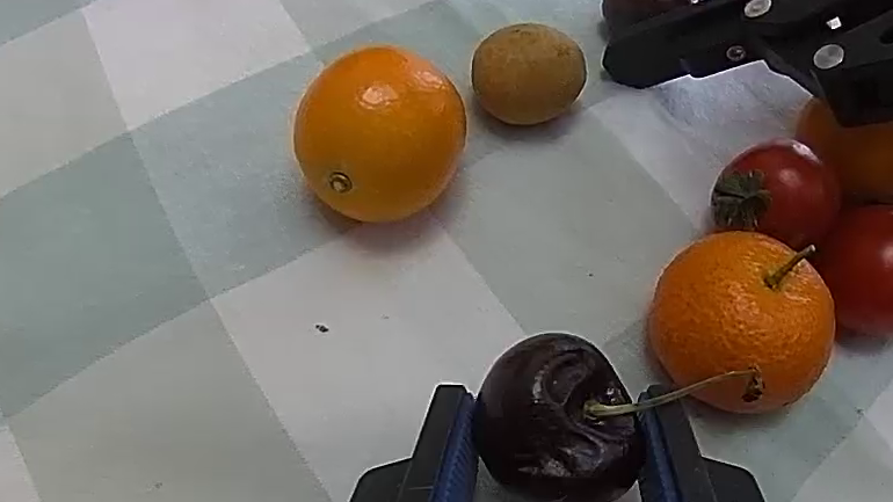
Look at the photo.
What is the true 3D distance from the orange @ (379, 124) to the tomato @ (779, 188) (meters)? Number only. 0.088
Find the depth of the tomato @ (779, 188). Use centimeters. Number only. 15.6
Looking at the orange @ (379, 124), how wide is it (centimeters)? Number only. 3.5
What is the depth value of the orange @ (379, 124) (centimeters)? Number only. 13.6
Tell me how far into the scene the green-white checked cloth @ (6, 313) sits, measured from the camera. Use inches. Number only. 4.7
